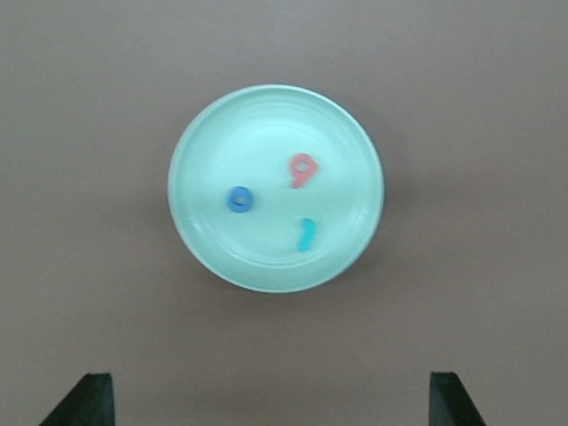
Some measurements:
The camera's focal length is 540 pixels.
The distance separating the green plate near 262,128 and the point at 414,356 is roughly 284 mm.
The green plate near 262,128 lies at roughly 505 mm from the camera.
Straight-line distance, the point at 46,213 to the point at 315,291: 277 mm.
